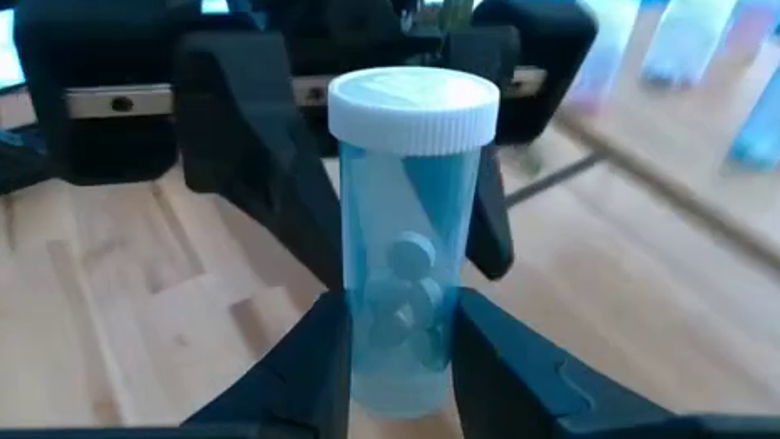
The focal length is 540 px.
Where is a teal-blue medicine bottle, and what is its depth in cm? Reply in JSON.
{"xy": [412, 113], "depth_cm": 8.3}
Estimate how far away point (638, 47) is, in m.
0.368
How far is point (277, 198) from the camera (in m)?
0.158
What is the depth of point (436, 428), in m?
0.332
